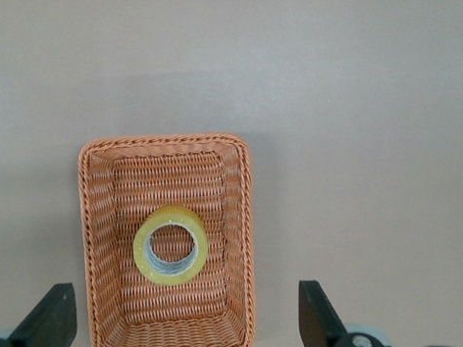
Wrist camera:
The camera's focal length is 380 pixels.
Question: How far past the fingertips, in the pointing direction, is the tape at pixel (163, 272)?
Answer: 39.3 cm

Question: In order to align with the tape at pixel (163, 272), should the arm translate left or right?
Answer: left

